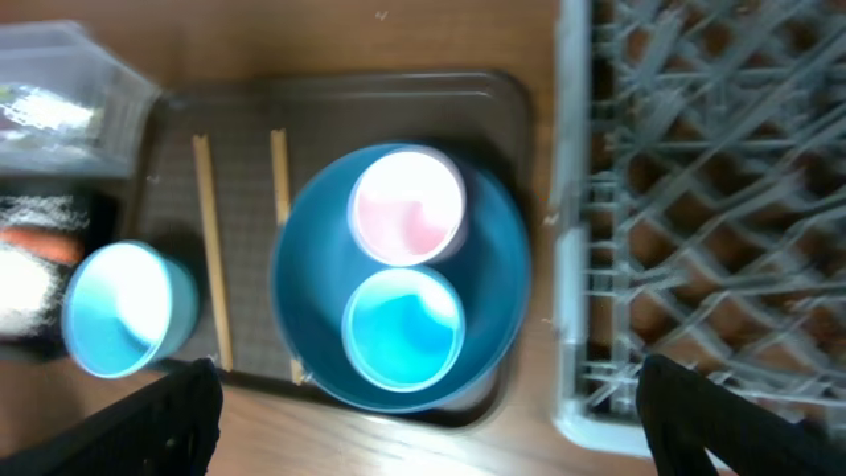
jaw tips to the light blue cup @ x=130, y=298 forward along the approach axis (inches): 11.5
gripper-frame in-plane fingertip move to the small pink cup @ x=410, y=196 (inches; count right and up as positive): -0.3, -1.2
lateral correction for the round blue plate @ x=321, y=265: left
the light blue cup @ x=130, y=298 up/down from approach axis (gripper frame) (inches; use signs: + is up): -6.5
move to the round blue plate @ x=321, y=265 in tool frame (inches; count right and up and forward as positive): -3.4, -4.2, 10.1
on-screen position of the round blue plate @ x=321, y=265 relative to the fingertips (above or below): above
